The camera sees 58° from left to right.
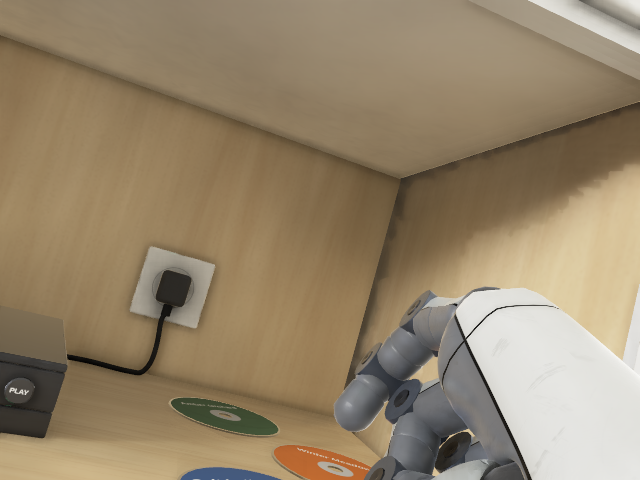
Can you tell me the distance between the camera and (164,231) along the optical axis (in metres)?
0.714

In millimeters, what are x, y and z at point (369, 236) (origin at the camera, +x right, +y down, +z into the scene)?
(68, -5, 789)

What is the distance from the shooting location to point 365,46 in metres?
0.439

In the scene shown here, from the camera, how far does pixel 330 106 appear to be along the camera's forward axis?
59.2 centimetres

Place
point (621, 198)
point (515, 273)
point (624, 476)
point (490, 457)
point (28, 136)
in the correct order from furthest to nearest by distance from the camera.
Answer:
point (28, 136)
point (515, 273)
point (621, 198)
point (490, 457)
point (624, 476)

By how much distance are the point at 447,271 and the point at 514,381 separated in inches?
20.93

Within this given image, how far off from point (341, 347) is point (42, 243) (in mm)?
396

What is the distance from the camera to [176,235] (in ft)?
2.355

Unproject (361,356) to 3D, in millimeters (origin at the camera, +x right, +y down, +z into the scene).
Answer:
(57, 159, 780)

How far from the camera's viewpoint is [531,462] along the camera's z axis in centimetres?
8.7

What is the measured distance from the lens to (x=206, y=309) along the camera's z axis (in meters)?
0.725

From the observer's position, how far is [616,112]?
445mm

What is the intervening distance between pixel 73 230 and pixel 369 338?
0.399 m

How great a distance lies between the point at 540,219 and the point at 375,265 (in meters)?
0.320

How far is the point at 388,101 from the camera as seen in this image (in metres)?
0.535

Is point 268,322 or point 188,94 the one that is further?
point 268,322

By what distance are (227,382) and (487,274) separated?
0.365 m

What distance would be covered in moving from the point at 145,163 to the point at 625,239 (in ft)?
1.769

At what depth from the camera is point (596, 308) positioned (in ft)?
1.326

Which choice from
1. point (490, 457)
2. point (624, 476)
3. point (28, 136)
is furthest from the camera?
point (28, 136)

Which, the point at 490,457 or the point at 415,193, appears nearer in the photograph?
the point at 490,457

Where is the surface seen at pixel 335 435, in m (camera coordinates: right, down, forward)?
(0.018, 0.226, 0.661)

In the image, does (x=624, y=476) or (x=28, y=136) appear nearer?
(x=624, y=476)
